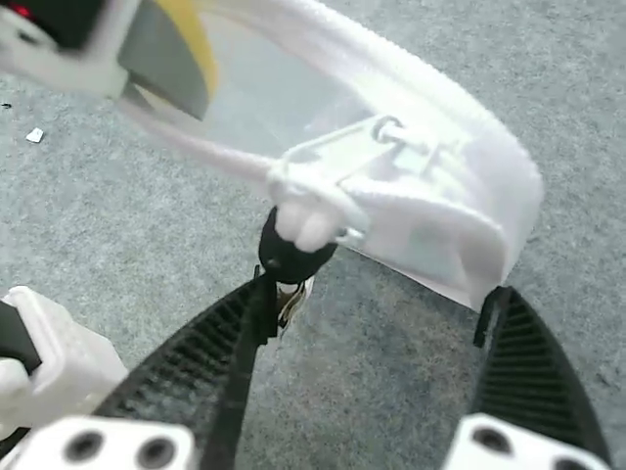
how far away is the spot at pixel column 63, row 388 from the camera in this shot
In m, please. No need to be exact. Answer: 0.18m
how far away is the spot at pixel column 215, row 291 from the camera in this shot
In m, please. No need to be exact. Answer: 0.29m
how far away is the spot at pixel column 93, row 319 from the camera in this shot
In m, please. No need to be exact. Answer: 0.29m
how far away is the spot at pixel column 486, row 51 from the camera in this shot
In m, please. No need to be exact. Answer: 0.36m
how far away is the spot at pixel column 71, row 294 from the camera in this shot
In m, please. No need to be exact. Answer: 0.30m
how far away is the spot at pixel column 514, row 307 from the camera in this shot
In m, please. No need to be exact. Answer: 0.11m
Give me the range from the camera to the spot at pixel column 240, row 253. In m, please. No need to be exact. Answer: 0.30m
